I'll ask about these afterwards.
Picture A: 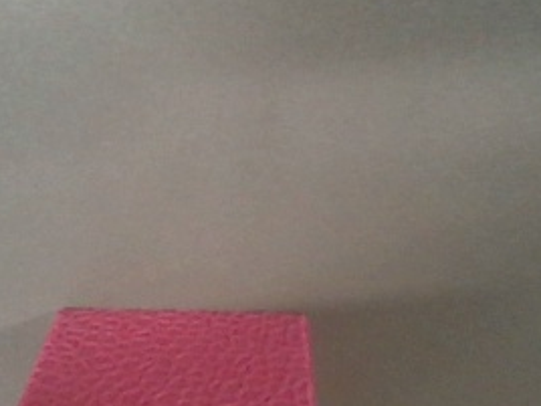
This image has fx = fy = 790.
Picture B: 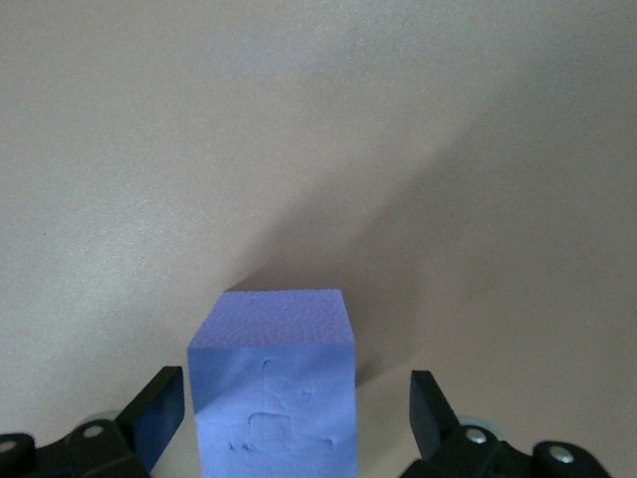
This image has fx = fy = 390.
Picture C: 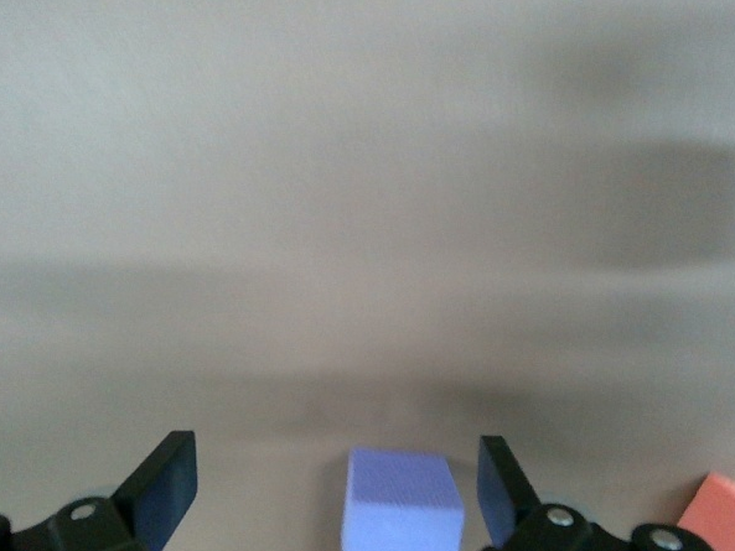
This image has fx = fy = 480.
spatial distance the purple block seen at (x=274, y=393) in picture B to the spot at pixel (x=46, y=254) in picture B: 13 centimeters
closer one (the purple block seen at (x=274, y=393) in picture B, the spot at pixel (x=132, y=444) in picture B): The spot at pixel (x=132, y=444) in picture B
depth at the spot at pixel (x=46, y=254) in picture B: 18 centimeters
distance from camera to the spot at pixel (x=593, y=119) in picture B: 17 centimeters
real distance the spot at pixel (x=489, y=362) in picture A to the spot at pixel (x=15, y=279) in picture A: 12 centimeters
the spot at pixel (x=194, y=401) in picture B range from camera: 14 centimeters
